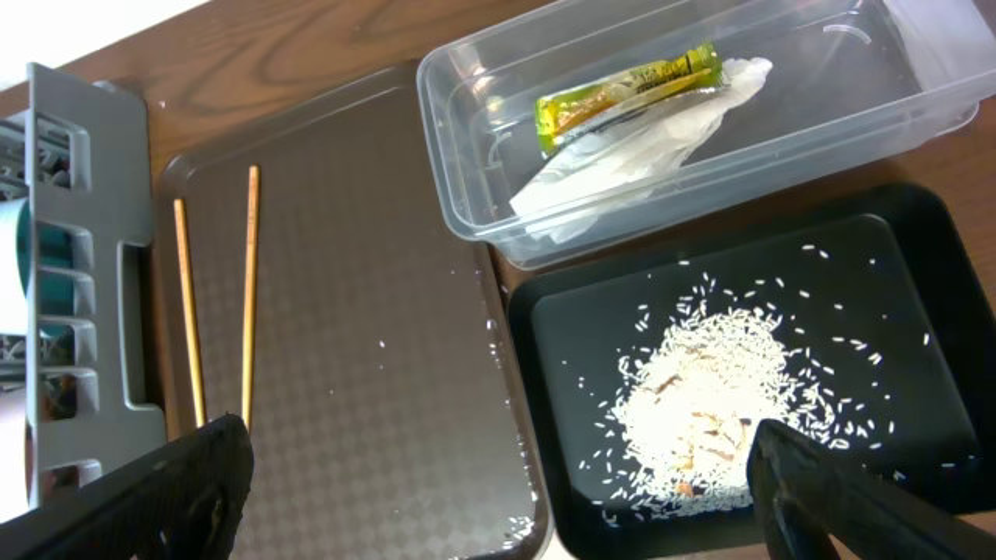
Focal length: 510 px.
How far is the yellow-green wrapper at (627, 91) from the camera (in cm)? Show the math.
Actual size ≈ 13.3 cm
Edges: (538, 129), (717, 54)
Apparent size = √((717 - 538)² + (129 - 54)²) = 194 px
Distance = focal length × actual size / apparent size = 510 × 13.3 / 194 = 35.0 cm
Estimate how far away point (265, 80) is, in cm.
47.6
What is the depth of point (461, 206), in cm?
29.9
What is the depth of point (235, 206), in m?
0.459
